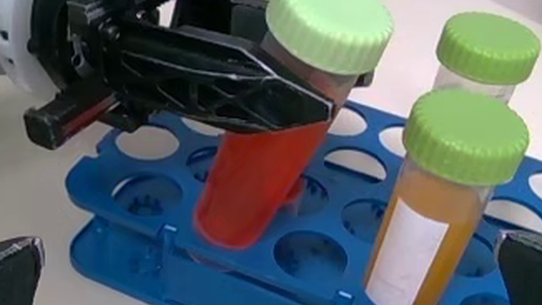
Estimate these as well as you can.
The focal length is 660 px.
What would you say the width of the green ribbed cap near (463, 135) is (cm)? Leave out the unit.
3.2

